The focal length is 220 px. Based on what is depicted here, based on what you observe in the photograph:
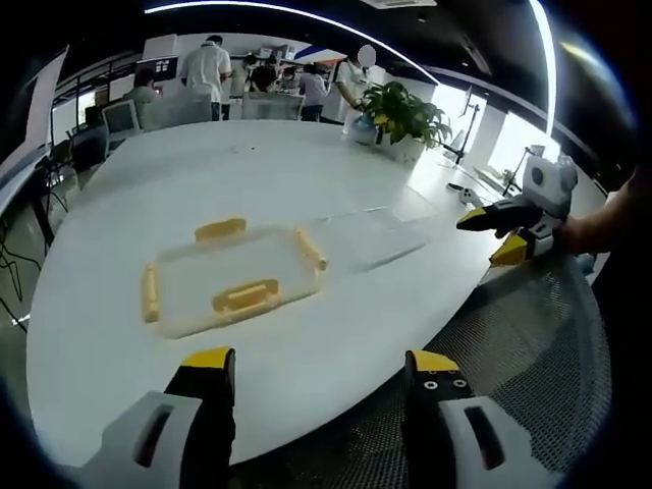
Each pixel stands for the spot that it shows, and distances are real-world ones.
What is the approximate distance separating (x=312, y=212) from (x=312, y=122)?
42.48 inches

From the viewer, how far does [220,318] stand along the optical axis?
17.3cm

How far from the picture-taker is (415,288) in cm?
26.0

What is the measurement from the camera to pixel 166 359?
0.130 m

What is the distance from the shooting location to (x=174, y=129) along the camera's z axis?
0.681 m

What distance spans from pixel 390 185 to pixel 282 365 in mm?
501

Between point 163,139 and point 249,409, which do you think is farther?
point 163,139

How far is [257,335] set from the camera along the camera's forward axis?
173 mm

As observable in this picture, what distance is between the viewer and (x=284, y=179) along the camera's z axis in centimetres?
41.2

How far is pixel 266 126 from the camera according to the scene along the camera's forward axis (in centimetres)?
83.1

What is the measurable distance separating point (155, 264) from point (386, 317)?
270mm

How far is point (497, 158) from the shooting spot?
130.11 inches

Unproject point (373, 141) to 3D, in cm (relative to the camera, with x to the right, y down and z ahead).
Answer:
(23.0, -51.1, 88.1)

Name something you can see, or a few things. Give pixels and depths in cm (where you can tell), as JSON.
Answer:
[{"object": "potted plant", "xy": [402, 117], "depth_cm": 66.0}, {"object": "clear plastic container", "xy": [229, 280]}, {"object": "large white table", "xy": [204, 163], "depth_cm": 41.9}, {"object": "clear flat lid", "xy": [372, 232]}]

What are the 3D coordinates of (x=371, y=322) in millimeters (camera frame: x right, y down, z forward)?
(49, 72, 209)

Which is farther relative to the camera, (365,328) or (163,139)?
(163,139)

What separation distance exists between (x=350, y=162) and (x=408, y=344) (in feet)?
1.799

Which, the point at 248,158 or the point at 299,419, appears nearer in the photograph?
the point at 299,419
